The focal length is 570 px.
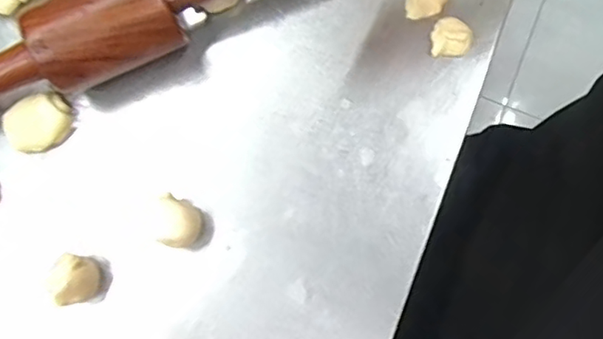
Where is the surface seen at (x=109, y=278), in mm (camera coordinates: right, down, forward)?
(-130, 74, 403)

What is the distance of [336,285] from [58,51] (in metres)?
0.227

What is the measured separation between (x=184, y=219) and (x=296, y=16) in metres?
0.165

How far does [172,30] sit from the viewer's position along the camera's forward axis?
1.216 feet

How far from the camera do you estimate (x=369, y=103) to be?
0.396 metres

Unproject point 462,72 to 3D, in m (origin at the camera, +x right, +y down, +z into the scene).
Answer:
(0.111, -0.067, 0.389)

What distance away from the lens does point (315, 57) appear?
0.406 m

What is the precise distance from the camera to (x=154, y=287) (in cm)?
39.8

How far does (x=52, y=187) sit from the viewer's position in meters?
0.432

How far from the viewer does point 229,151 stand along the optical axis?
0.408 meters

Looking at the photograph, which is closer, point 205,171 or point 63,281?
point 63,281

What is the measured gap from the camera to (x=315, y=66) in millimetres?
404

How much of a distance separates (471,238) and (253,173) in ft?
0.580

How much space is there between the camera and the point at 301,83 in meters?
0.404

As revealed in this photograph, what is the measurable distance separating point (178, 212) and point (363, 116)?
13.8cm

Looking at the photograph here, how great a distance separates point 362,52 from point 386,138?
0.212ft

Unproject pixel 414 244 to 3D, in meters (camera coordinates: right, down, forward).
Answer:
(0.075, 0.049, 0.377)

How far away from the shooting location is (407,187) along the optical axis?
1.259ft

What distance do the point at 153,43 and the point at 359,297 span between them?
8.30 inches
